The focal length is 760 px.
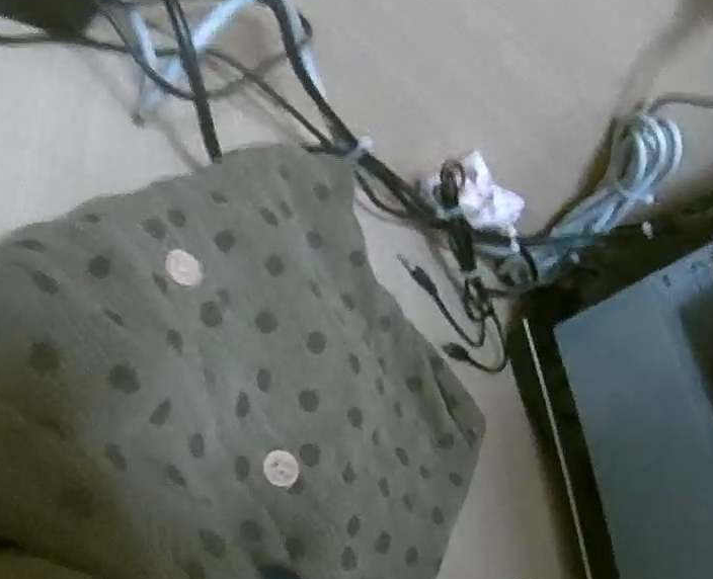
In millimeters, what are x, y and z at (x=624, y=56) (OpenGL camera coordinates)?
(175, 157, -462)

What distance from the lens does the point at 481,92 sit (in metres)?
0.47

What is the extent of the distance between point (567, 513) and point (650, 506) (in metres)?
0.07

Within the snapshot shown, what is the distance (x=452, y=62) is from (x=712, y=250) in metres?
0.22

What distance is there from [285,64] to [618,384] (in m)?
0.30

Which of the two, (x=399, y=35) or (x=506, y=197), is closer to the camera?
(x=399, y=35)

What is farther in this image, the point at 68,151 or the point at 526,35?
the point at 526,35

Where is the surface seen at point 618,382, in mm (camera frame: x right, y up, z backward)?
(181, -59, -500)

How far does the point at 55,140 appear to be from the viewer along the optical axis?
0.956 ft

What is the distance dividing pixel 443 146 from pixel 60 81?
0.878ft

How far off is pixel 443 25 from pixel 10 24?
239 mm

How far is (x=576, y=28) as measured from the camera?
0.44m

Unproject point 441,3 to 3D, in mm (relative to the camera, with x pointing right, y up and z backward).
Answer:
(50, 164, -413)

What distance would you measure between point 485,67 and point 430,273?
5.61 inches

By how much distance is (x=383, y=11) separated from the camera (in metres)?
0.41

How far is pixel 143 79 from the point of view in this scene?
14.18 inches

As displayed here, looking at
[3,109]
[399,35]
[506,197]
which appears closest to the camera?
[3,109]

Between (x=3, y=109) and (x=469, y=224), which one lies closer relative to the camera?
(x=3, y=109)

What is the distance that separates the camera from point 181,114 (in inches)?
14.70

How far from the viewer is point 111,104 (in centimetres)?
33.3

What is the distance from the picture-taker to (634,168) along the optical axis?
0.51m

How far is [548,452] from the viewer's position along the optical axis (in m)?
0.53

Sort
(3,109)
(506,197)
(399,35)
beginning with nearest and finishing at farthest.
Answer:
1. (3,109)
2. (399,35)
3. (506,197)
